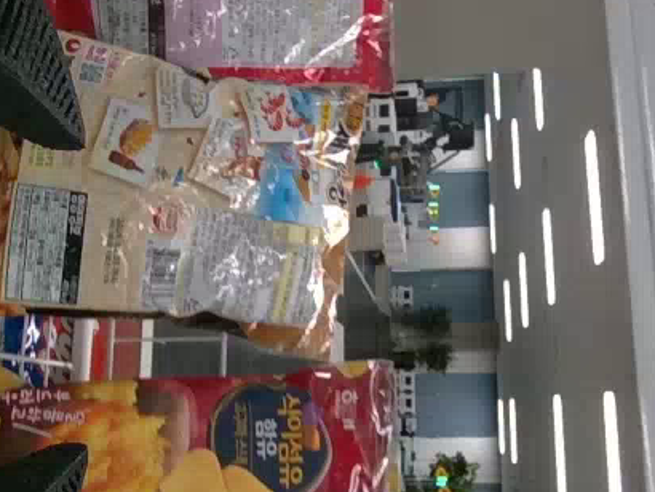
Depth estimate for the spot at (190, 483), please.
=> Along the camera's viewing axis, the spot at (190, 483) is 0.307 metres out.
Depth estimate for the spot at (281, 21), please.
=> Along the camera's viewing axis, the spot at (281, 21) is 0.415 metres out.
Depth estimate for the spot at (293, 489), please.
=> Along the camera's viewing axis, the spot at (293, 489) is 0.329 metres out.
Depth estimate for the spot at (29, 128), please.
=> Along the camera's viewing axis, the spot at (29, 128) is 0.161 metres out.
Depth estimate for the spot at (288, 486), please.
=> Along the camera's viewing axis, the spot at (288, 486) is 0.328 metres out.
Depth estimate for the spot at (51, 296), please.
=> Along the camera's viewing axis, the spot at (51, 296) is 0.321 metres out.
